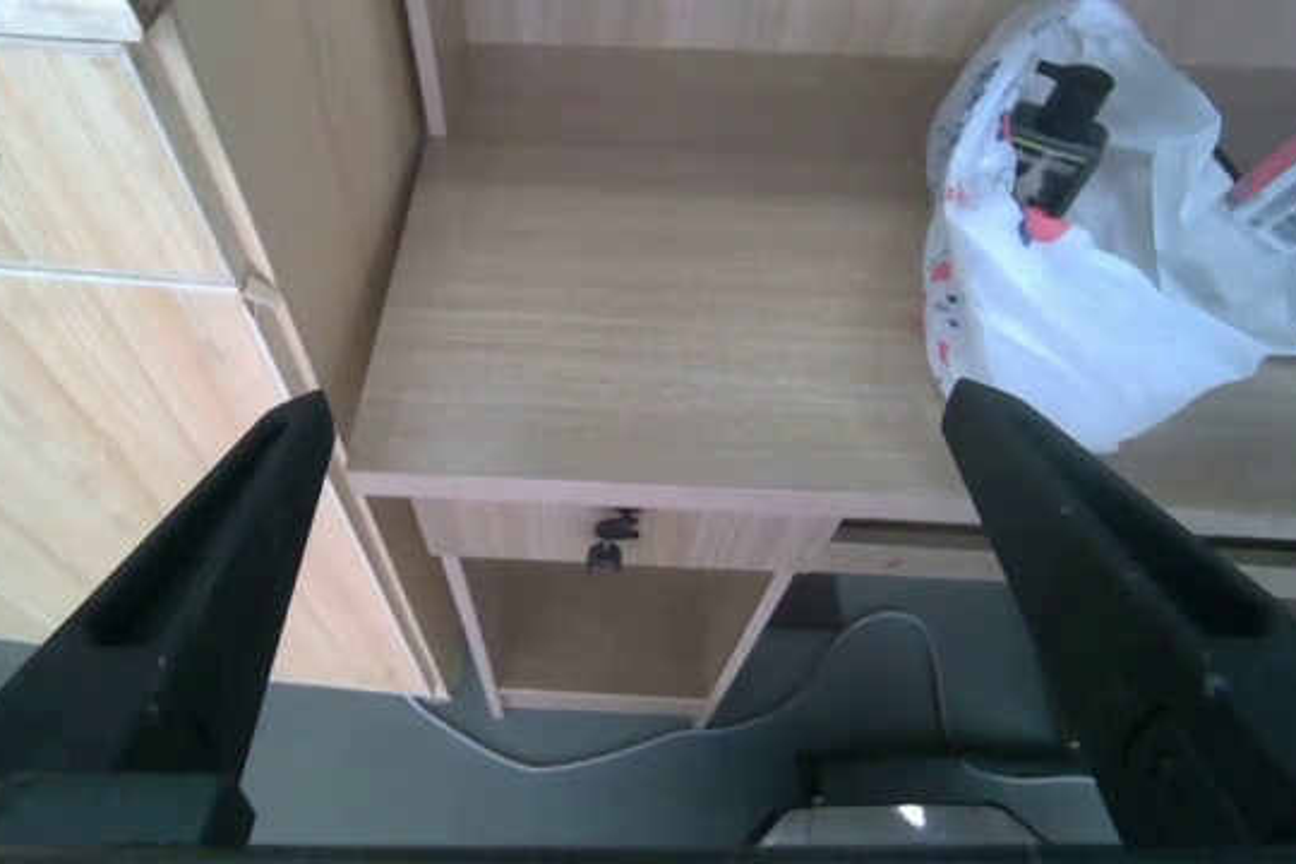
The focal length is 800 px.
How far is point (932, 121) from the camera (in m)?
0.694
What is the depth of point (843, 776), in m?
1.063
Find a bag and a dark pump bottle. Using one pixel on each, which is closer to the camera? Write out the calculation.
Bag: at (1119, 308), depth ≈ 41.6 cm
Dark pump bottle: at (1059, 135), depth ≈ 51.5 cm
Compare the depths: 41.6 < 51.5
Closer to the camera: bag
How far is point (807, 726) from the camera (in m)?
1.100
